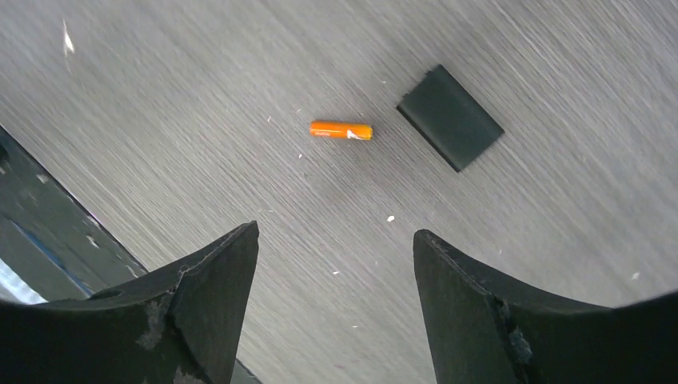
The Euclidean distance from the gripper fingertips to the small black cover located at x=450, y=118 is 0.125 meters.
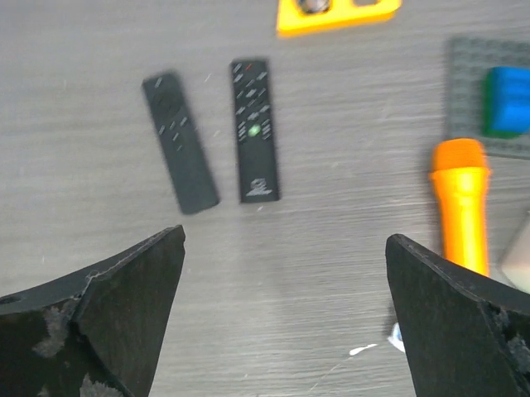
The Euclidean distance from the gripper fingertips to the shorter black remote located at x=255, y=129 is 0.228 meters.
